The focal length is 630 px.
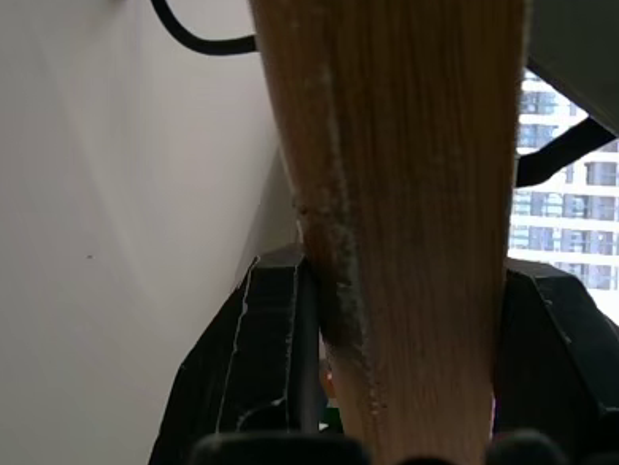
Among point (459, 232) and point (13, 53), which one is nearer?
point (459, 232)

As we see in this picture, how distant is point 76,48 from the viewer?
206 mm

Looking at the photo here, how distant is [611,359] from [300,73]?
46 mm

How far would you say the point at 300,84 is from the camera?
69 mm

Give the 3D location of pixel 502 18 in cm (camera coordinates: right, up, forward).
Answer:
(2.1, 2.3, 6.6)

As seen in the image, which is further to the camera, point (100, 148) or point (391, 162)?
point (100, 148)

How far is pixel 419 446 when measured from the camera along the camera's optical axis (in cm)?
11.2

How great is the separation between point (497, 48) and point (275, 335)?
0.040 meters

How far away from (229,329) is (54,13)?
0.507ft

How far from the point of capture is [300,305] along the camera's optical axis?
79 millimetres

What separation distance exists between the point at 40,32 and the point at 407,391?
0.150 meters

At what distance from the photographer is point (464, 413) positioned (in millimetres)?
105

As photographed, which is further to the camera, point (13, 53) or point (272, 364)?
point (13, 53)

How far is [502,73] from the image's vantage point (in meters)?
0.069

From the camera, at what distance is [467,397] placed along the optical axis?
10.2cm

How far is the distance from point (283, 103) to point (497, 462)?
0.147ft

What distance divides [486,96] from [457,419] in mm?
61

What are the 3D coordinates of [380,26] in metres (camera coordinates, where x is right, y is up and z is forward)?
(0.007, 0.022, 0.066)

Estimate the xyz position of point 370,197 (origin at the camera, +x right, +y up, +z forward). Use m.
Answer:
(0.007, 0.004, 0.075)

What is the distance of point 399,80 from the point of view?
0.068m

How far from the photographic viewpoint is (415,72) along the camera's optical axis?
6.7 centimetres
